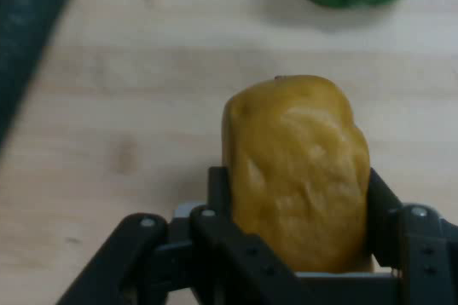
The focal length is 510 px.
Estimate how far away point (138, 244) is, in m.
0.122
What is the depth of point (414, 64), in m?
0.277
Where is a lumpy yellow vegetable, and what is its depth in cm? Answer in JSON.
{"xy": [295, 151], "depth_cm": 15.2}
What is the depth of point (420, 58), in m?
0.277
